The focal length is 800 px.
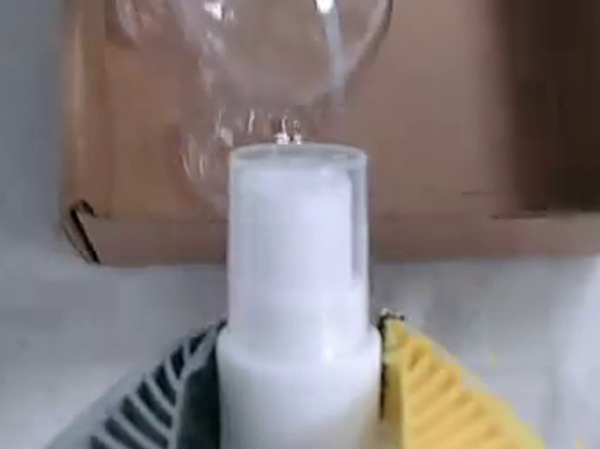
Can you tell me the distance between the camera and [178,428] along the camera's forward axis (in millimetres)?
104

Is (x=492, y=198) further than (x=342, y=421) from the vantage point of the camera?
Yes

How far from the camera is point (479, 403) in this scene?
111mm

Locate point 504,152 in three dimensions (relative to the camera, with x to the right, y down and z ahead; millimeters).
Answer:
(66, -23, 258)

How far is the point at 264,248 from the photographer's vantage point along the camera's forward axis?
4.39 inches

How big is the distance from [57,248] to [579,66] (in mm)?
171

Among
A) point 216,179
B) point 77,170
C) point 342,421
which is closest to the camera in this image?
point 342,421

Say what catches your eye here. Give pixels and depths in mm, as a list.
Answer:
- cardboard box [551,61]: 270 mm

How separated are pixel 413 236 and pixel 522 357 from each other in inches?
1.95

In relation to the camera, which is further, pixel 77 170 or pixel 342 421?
pixel 77 170

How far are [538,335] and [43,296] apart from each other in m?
0.139

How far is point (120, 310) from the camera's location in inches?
8.78

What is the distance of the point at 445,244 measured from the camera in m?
0.220

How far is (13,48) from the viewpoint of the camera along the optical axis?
9.40 inches

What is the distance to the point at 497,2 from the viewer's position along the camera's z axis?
0.273m

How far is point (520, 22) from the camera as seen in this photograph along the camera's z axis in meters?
0.273

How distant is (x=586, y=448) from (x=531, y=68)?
0.124m

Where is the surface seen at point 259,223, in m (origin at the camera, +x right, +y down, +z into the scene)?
(-0.006, 0.000, 0.112)
